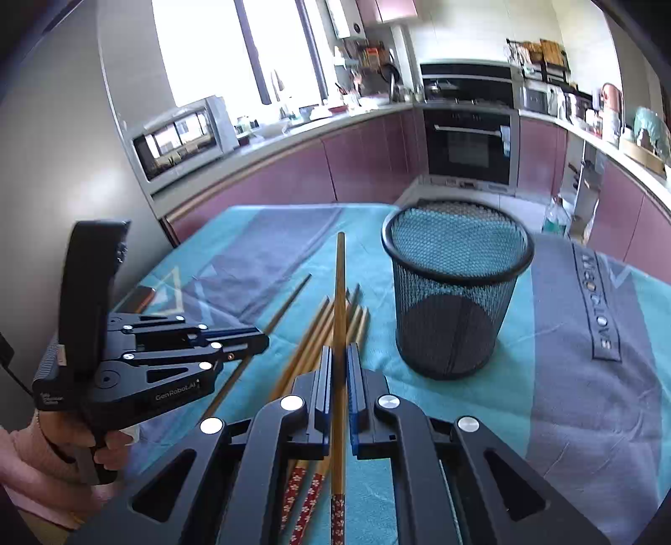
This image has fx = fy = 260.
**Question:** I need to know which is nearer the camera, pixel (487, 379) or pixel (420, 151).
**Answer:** pixel (487, 379)

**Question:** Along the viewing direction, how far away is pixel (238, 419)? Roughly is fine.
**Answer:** 7 inches

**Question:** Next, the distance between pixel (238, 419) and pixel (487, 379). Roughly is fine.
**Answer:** 7 inches

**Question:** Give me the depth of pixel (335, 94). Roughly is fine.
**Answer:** 69 inches

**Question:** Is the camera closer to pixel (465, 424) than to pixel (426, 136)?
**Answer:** yes

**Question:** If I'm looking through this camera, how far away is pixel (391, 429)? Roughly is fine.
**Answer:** 3 inches

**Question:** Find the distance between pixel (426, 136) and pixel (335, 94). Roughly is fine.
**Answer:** 34 inches

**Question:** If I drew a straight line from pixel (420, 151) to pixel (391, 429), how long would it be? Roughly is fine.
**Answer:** 95 inches

